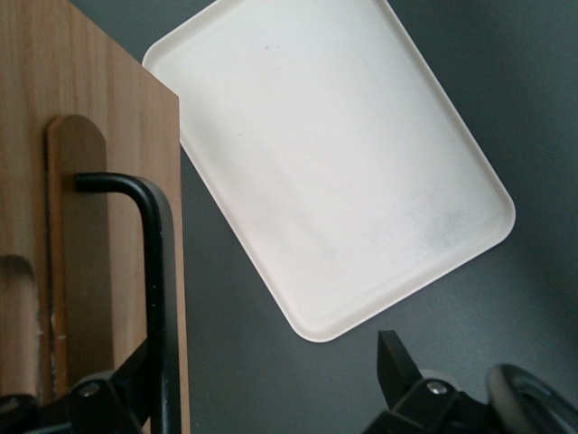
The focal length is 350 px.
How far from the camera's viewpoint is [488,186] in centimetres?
36.8

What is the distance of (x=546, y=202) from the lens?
1.195ft

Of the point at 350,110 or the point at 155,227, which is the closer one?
the point at 155,227

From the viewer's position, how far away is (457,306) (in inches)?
14.77

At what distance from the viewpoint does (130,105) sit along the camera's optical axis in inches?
7.35

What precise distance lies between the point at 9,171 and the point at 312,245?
299mm

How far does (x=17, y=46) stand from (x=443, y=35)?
0.381m

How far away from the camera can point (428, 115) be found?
371 millimetres

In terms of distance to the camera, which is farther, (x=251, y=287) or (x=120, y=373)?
(x=251, y=287)

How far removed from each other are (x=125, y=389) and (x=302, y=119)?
1.065ft

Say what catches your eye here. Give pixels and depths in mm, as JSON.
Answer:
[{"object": "black bar handle", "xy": [153, 298], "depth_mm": 121}]

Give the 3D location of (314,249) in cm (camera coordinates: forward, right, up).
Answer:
(38.5, 2.3, -3.5)

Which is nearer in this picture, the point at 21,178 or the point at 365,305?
the point at 21,178

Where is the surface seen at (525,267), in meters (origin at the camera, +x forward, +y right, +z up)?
(0.368, 0.247, -0.053)

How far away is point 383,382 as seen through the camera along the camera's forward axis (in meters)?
0.128

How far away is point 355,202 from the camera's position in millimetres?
380

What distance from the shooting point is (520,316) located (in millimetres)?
370

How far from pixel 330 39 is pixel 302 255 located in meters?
0.238
